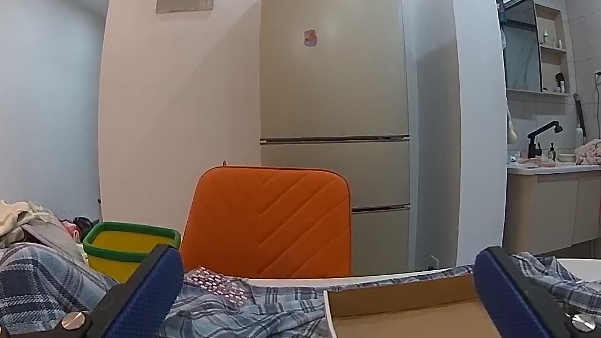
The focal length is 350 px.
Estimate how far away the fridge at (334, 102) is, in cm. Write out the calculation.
True span ≈ 51.5 cm
Edge pixels: (260, 102), (407, 102)
Span in the image = 407 − 260 = 147 px
Depth = focal length × true span / span in the image = 350 × 51.5 / 147 = 122.6 cm
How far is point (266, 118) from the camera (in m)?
1.144
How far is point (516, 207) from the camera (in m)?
1.407
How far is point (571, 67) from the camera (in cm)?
183.7
